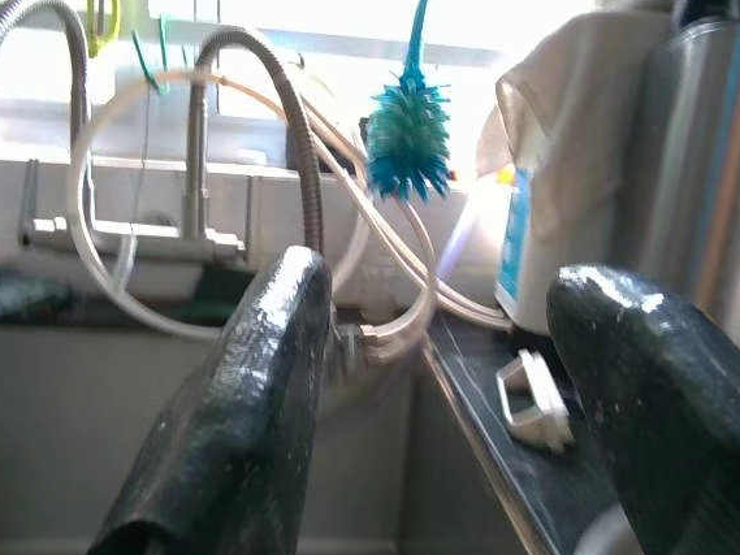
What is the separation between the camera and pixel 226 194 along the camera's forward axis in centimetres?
45.0

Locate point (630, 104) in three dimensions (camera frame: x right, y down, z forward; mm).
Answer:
(174, -116, 343)

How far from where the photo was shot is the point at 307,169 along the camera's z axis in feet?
1.080

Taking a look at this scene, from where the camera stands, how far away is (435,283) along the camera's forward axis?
1.218 feet

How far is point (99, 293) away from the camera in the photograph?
0.471 m

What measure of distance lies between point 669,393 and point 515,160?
406 millimetres

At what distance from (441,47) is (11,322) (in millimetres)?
443

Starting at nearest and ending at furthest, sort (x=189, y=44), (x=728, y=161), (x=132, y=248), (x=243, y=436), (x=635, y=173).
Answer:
(x=243, y=436) → (x=728, y=161) → (x=635, y=173) → (x=132, y=248) → (x=189, y=44)

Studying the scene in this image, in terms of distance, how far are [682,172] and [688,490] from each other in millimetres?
267

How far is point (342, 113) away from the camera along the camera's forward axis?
484 millimetres

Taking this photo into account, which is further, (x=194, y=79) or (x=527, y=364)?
(x=194, y=79)

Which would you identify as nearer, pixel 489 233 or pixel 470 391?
pixel 470 391

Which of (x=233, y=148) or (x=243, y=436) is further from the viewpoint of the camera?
(x=233, y=148)

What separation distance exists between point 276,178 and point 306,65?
0.330 feet

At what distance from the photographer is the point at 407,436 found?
1.526 feet

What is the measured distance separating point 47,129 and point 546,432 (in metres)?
0.542

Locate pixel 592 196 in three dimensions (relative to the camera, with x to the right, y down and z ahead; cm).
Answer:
(15.4, -5.6, 35.6)

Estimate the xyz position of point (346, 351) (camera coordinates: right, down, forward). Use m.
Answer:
(-0.015, 0.048, 0.341)

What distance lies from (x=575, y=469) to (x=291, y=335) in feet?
0.825

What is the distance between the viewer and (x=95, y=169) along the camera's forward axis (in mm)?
449

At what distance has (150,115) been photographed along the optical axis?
0.452 meters

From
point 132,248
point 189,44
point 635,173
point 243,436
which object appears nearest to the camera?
point 243,436

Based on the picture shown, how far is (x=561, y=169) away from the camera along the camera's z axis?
352mm
